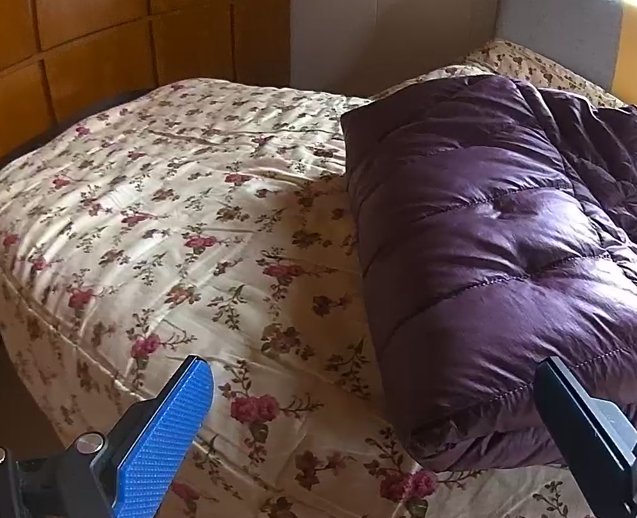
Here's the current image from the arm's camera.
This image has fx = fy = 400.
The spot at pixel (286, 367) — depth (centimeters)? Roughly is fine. 24 centimeters
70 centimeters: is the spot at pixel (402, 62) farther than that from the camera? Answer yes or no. yes
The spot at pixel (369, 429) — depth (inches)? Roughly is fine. 8 inches
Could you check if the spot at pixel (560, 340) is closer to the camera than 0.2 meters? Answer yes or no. yes
